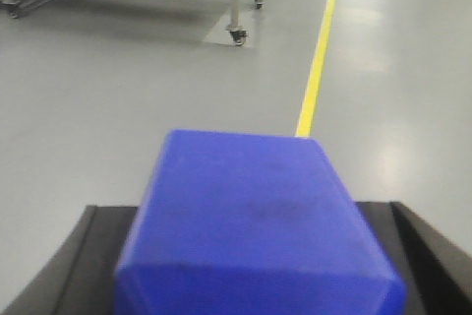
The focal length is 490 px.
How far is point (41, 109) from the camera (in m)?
2.046
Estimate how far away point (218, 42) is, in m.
2.704
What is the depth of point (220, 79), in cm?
233.6
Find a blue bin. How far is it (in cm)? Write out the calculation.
Location: (251, 257)
Edge pixels: (125, 243), (378, 243)
Apparent size = 378 − 125 = 253 px
Real size ≈ 4.0 cm
Depth = focal length × real size / apparent size = 490 × 4.0 / 253 = 7.7 cm
